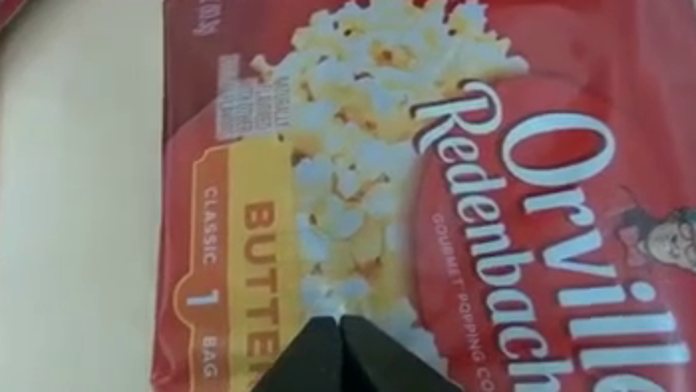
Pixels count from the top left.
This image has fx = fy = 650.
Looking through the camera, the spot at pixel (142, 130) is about 140 mm away.
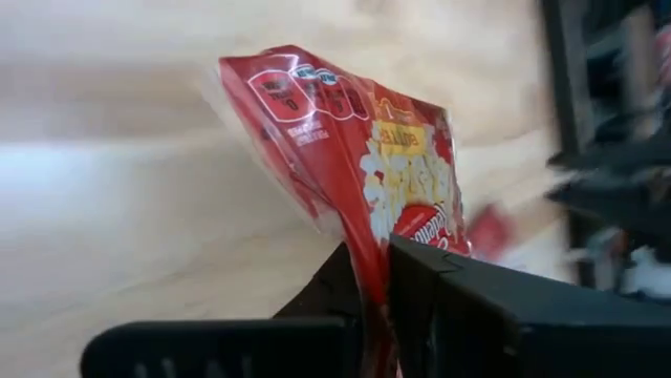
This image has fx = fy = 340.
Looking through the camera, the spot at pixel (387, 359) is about 84 mm away.
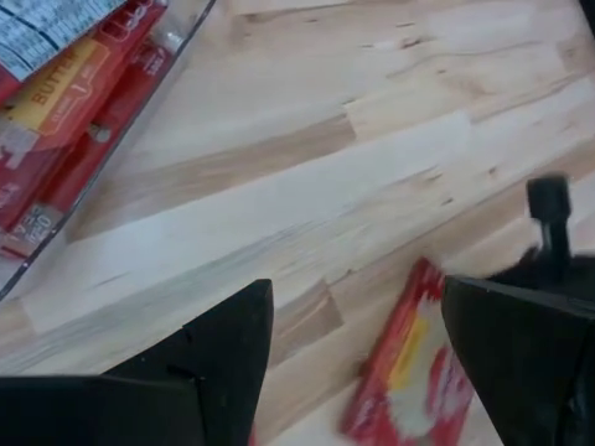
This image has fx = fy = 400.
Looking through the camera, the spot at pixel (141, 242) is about 274 mm away.
